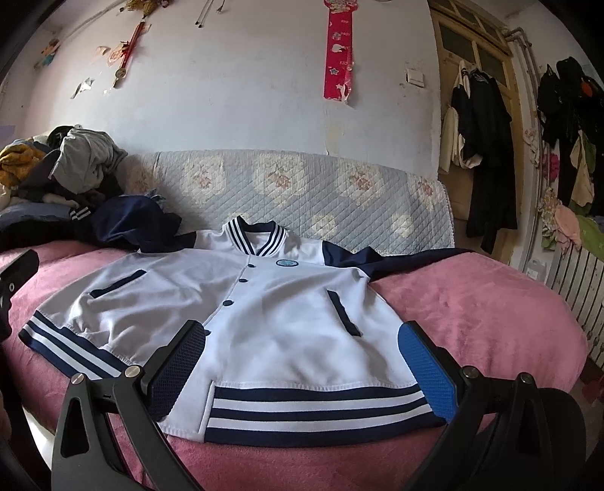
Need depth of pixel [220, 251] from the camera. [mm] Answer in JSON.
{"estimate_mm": 680}

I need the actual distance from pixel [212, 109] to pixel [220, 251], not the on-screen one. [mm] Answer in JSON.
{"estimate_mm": 613}

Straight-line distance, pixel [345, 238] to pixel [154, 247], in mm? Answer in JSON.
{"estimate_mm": 588}

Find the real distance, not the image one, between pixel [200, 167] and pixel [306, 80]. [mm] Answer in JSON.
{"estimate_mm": 554}

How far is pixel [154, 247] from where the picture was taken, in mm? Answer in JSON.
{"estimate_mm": 524}

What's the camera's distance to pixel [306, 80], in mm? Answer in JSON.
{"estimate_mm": 753}

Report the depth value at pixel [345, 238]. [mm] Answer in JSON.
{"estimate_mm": 768}

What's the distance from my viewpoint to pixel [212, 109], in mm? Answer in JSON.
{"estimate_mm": 771}

